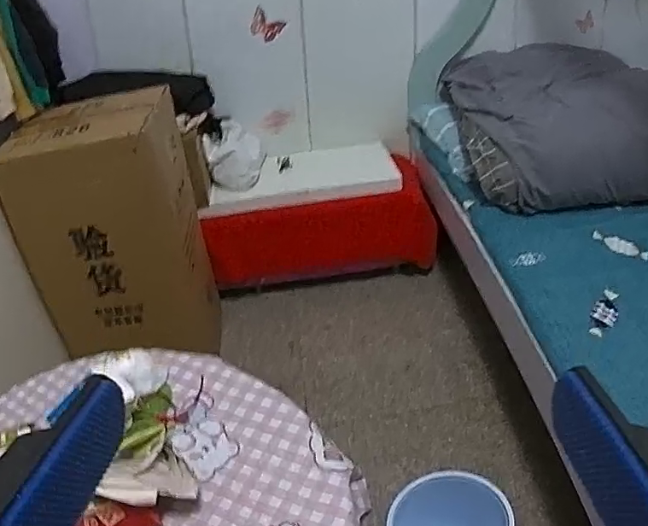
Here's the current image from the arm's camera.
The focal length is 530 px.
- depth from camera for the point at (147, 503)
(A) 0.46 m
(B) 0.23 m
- A
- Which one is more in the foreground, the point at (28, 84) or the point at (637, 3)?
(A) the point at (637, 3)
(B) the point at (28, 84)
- B
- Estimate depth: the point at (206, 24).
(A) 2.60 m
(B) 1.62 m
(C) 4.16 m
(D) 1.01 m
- B
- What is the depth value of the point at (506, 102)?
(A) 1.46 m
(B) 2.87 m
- A
